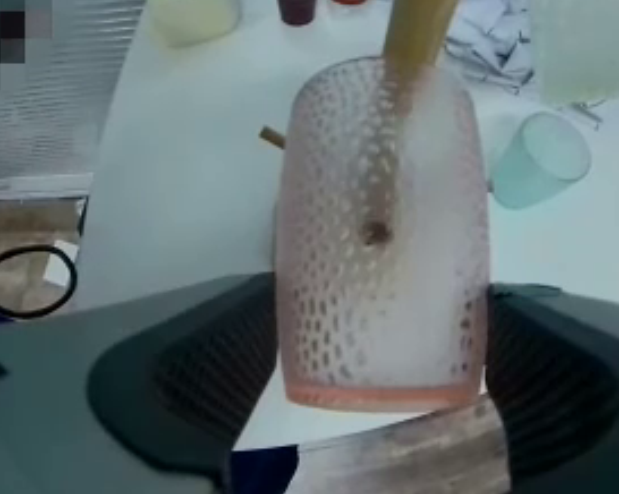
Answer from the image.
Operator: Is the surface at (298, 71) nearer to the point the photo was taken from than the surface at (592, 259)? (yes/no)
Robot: no
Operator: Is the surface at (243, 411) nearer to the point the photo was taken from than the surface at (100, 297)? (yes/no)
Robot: yes
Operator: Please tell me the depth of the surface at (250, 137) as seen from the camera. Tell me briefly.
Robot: The z-distance from the camera to the surface at (250, 137) is 36.7 centimetres.
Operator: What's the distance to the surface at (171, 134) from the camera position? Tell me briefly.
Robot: In camera coordinates, the surface at (171, 134) has a depth of 37.0 centimetres.
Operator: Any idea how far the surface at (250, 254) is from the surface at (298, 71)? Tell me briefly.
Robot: The surface at (250, 254) and the surface at (298, 71) are 23.4 centimetres apart.
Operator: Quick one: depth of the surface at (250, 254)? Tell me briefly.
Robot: Along the camera's viewing axis, the surface at (250, 254) is 33.3 centimetres out.
